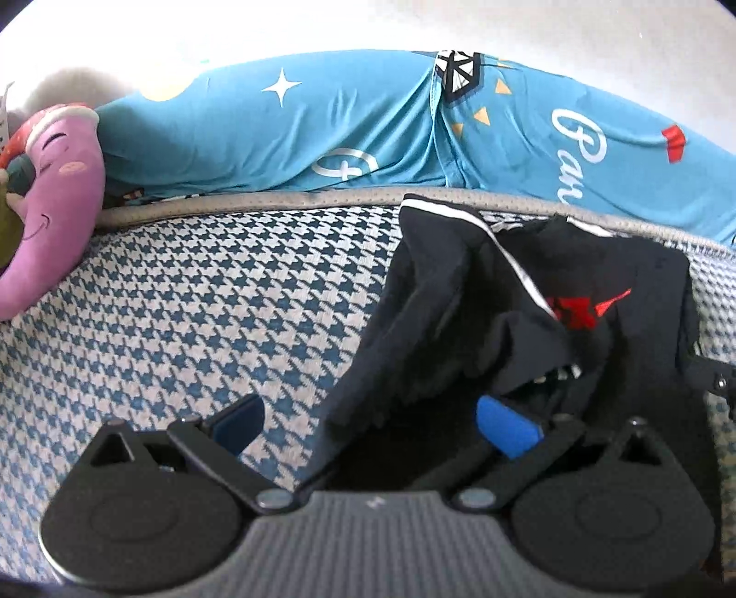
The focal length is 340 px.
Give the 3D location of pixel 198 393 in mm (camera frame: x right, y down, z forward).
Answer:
(-131, 56, 224)

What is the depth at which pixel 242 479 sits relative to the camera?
0.066 metres

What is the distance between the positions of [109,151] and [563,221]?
0.624 metres

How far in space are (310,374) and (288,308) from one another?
65 mm

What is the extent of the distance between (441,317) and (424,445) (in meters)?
0.079

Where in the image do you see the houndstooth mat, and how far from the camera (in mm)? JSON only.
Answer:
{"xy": [207, 299], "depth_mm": 282}

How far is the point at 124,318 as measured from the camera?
269mm

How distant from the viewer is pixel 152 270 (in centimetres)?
30.8

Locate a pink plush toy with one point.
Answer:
(50, 202)

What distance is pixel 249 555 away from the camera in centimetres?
4.3

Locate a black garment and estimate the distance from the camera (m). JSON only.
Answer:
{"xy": [529, 294], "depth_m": 0.239}

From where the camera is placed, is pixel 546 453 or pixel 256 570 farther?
pixel 546 453

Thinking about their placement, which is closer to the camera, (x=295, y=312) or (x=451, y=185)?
(x=295, y=312)

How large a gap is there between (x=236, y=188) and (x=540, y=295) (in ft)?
1.192

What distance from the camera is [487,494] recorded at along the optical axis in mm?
61

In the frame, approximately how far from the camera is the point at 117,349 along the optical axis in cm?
24.7

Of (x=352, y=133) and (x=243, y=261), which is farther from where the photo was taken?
(x=352, y=133)

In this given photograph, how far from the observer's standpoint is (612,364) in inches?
8.77

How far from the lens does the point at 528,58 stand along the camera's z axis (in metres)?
0.335

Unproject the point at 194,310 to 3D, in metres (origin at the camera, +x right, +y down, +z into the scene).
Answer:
(-0.160, -0.006, 0.274)

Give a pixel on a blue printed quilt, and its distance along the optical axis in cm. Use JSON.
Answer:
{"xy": [322, 138], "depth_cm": 35.3}
